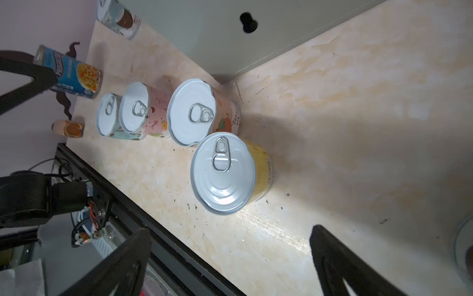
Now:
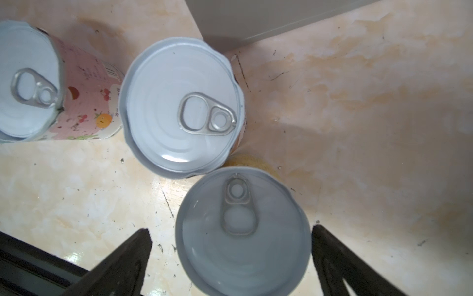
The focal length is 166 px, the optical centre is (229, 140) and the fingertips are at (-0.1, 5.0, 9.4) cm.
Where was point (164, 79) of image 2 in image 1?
[184, 99]
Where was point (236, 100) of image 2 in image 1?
[213, 105]
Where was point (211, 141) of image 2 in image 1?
[201, 127]
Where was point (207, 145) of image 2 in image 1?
[200, 128]
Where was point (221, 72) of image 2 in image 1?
[207, 92]
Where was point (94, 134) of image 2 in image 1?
[161, 133]
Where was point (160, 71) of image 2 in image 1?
[183, 95]
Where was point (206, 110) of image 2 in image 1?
[200, 111]
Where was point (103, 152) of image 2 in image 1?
[166, 145]
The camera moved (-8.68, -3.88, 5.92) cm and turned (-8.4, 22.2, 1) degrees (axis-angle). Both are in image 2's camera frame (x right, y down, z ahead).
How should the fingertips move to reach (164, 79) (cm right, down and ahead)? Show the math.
Match in image 1: (184, 99)
Lens distortion: small
Corrected for the turn = (184, 99) rotated by (8.4, -22.2, -1) degrees = (95, 61)
Shift in x = 95 - 164 = -69 px
Pixels from centre = 95 - 229 = -134 px
Depth = (focal length * move right - pixels from centre * move ahead) / shift = (166 * (-8.68) - (-134) * 5.92) / (-69) = (-1440.88 - (-793.28)) / (-69) = -647.6 / (-69) = 9.4 cm
Right of the camera ~ -3.7 cm
Down from the camera ~ -3.2 cm
Offset = (right, down, depth) - fingertips = (-3.7, -3.2, 9.4) - (-0.1, 5.0, 9.4) = (-3.6, -8.2, 0.0) cm
Is that point where the fingertips would close? no
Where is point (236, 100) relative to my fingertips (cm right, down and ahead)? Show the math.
Match in image 1: (213, 105)
Lens distortion: small
Corrected for the turn = (213, 105) rotated by (8.4, -22.2, -1) degrees = (138, 73)
Shift in x = 138 - 236 = -98 px
Pixels from centre = 138 - 229 = -91 px
Depth = (focal length * move right - pixels from centre * move ahead) / shift = (166 * (-8.68) - (-91) * 5.92) / (-98) = (-1440.88 - (-538.72)) / (-98) = -902.16 / (-98) = 9.2 cm
Right of the camera ~ 0.4 cm
Down from the camera ~ -2.0 cm
Offset = (right, down, depth) - fingertips = (0.4, -2.0, 9.2) - (-0.1, 5.0, 9.4) = (0.5, -7.0, -0.2) cm
Is that point where the fingertips would close? no
